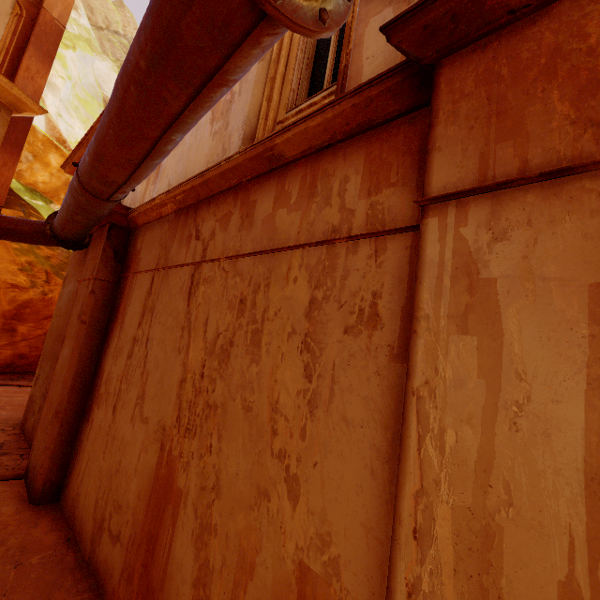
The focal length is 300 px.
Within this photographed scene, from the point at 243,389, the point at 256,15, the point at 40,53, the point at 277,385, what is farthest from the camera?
the point at 40,53

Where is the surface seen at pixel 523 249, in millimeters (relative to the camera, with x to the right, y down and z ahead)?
(760, -170, 1020)

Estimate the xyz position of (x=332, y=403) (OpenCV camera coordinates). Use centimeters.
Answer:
(18, 56, 163)

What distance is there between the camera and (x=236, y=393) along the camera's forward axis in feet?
7.08

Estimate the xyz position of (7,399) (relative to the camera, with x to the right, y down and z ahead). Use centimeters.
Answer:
(-784, 267, 802)

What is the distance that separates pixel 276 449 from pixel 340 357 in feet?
2.31

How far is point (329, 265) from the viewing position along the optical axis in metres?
1.86

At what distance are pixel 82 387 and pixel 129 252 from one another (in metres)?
2.02

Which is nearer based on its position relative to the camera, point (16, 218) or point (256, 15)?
point (256, 15)

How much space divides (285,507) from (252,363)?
88 cm

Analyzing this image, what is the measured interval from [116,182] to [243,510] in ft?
9.79

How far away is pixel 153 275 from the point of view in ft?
12.1

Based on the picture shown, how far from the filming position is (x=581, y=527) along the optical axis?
791 mm

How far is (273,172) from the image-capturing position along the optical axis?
2.50 m

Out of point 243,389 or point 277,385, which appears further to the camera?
point 243,389

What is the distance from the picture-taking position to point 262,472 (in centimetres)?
183

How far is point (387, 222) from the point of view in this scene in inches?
65.4

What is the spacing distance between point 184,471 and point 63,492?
3.01m

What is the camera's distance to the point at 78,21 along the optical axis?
882 inches

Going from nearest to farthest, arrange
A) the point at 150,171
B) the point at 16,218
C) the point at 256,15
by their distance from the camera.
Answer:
the point at 256,15, the point at 150,171, the point at 16,218

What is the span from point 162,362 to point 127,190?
1.83 m

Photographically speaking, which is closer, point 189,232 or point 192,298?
point 192,298

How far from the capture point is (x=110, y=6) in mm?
32594
